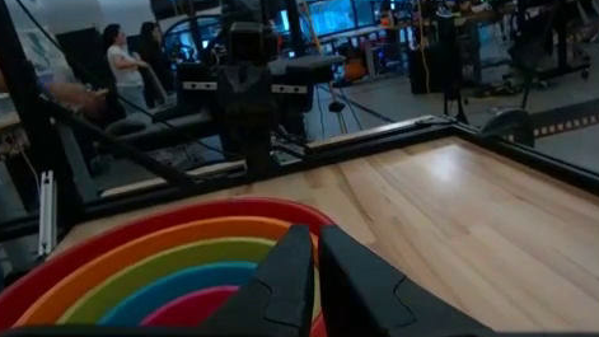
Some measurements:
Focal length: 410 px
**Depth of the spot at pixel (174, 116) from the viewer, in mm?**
around 1252 millimetres

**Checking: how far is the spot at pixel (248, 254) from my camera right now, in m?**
around 0.365 metres

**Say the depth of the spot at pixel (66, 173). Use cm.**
around 69.6 centimetres

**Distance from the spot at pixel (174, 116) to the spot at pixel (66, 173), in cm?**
around 58.2 centimetres

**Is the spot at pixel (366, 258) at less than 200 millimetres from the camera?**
yes

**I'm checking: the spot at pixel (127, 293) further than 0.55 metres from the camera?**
no

